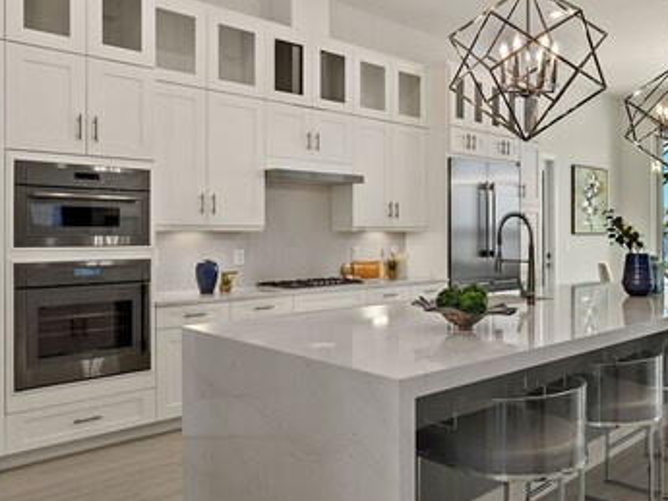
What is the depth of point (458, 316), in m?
2.18
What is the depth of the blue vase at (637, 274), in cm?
336.7
